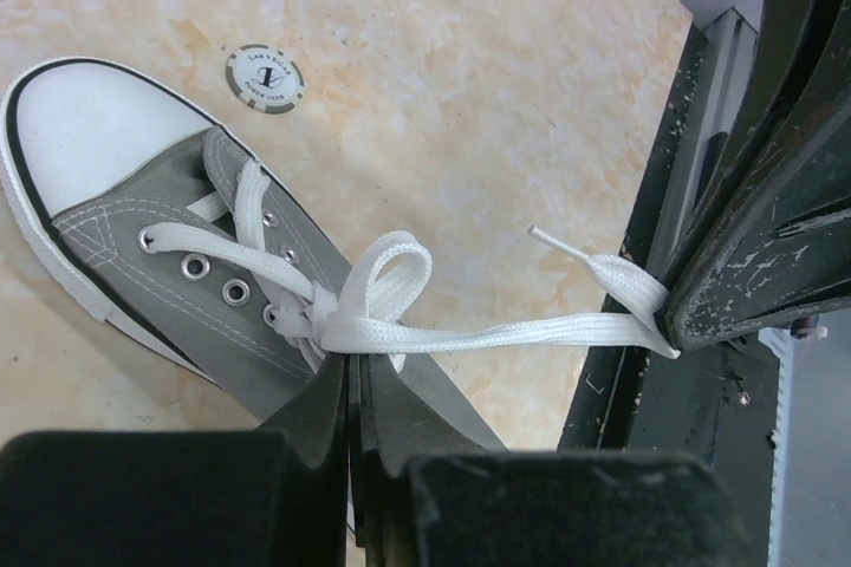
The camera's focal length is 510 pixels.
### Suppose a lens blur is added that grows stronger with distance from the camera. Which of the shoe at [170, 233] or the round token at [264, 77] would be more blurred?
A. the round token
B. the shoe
A

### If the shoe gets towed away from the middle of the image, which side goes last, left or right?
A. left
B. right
B

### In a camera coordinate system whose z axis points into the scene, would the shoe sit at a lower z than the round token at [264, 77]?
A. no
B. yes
B

